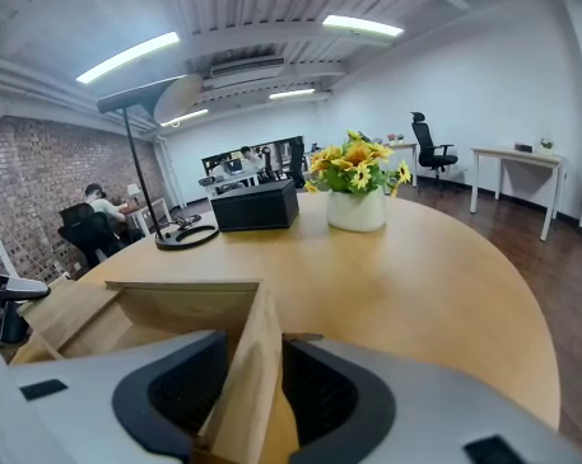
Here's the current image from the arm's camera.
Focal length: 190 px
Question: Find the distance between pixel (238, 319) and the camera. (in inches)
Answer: 6.4 in

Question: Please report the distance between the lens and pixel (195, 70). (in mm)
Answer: 2809 mm

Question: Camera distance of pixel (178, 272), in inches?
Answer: 13.1 in

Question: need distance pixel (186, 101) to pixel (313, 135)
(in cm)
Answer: 600.1 cm

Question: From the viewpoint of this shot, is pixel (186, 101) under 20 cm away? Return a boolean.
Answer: false

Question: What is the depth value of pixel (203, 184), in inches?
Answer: 98.7 in

